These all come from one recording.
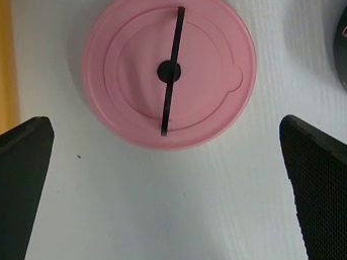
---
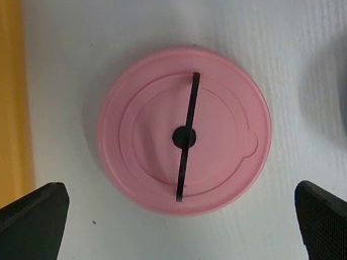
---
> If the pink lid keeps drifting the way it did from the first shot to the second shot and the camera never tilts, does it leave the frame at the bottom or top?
Bottom
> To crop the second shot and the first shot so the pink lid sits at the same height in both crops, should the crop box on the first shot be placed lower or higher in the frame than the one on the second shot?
Higher
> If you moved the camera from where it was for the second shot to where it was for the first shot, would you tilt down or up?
Down
